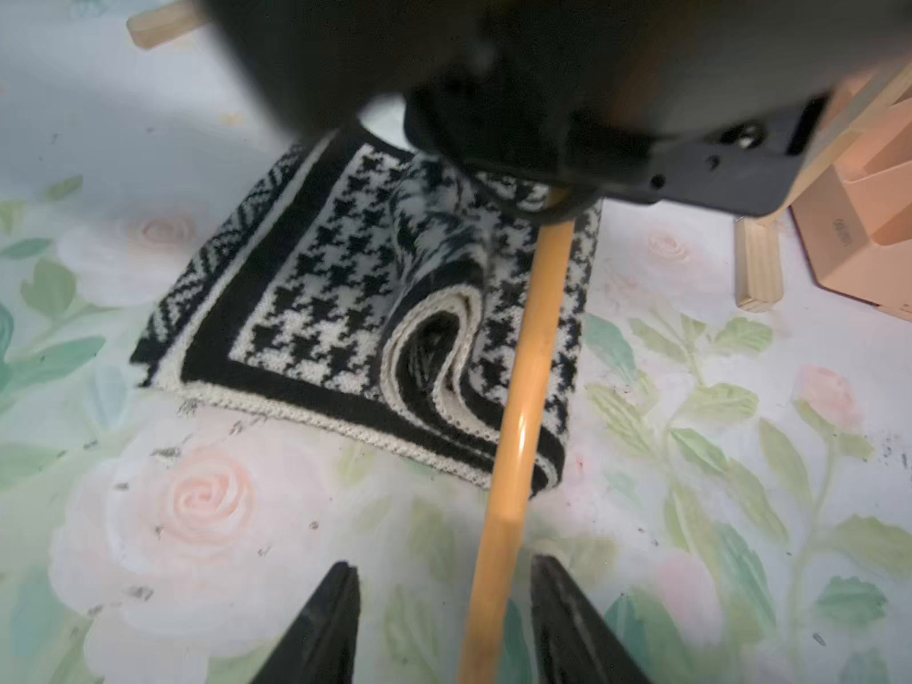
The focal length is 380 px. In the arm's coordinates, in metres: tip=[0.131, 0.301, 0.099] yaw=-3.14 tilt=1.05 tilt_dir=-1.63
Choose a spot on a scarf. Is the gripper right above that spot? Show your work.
Scarf: at (333, 297)
Where the gripper would land: (413, 598)
Offset right in the image ≈ -0.055 m
Offset up in the image ≈ 0.141 m
Image right, in the arm's axes = (cos(yaw), sin(yaw)) = (cos(-3.14), sin(-3.14)) = (-1.000, -0.002)
Image up, in the arm's axes = (-sin(yaw), cos(yaw)) = (0.002, -1.000)
Move = offset right × image right + offset up × image up = -0.055 × (-1.000, -0.002) + 0.141 × (0.002, -1.000) = (0.055, -0.141) m
New position = tip + move = (0.131, 0.301) + (0.055, -0.141) = (0.186, 0.160) m
Distance to move = √(0.055² + (-0.141)²) = 0.151 m
Lined up (within 0.02 m)? 0.151 ≥ 0.02, so no
